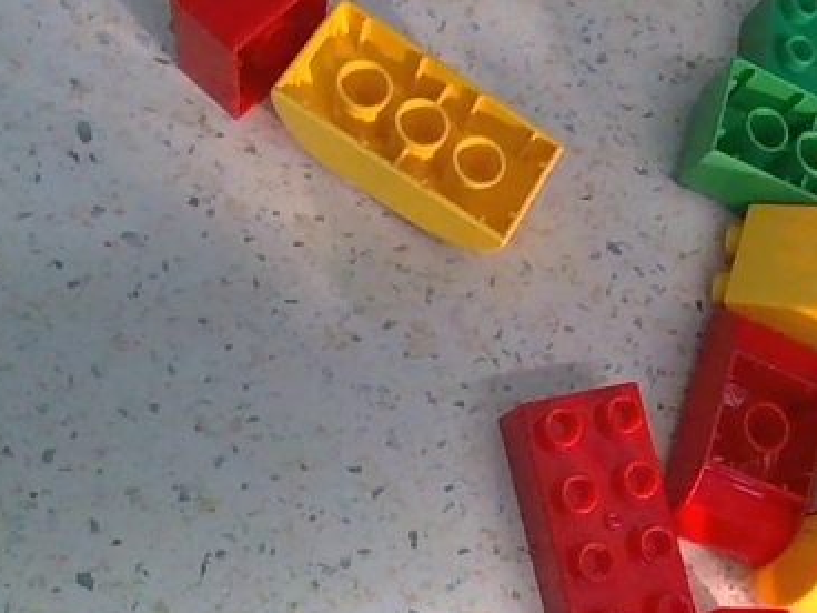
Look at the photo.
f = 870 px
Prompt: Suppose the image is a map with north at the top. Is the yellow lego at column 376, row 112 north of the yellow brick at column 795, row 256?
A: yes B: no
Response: A

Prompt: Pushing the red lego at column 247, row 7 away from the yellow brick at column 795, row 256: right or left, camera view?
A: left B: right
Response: A

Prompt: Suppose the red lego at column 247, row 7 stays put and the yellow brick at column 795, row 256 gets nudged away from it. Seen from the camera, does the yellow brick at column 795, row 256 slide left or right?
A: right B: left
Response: A

